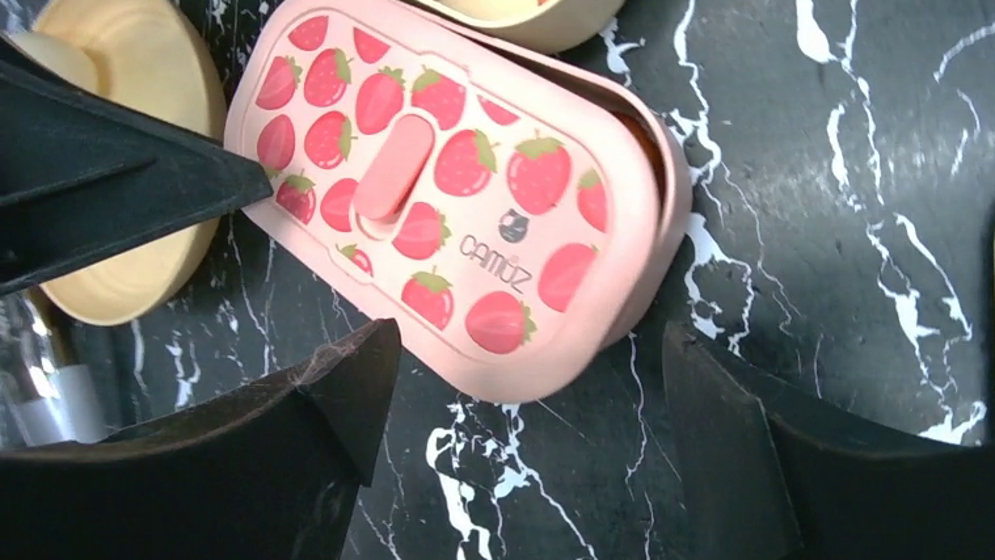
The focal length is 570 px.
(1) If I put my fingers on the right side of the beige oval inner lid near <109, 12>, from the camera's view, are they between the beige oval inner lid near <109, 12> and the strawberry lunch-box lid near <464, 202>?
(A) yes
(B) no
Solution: (A) yes
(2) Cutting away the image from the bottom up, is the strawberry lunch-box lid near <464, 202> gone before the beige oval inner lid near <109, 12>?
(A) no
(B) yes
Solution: (B) yes
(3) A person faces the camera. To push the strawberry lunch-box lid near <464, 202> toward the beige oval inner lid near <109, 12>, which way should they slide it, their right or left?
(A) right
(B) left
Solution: (A) right
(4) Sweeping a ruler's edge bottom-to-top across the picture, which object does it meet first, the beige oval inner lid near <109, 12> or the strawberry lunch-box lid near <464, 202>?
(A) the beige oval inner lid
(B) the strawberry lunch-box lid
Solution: (B) the strawberry lunch-box lid
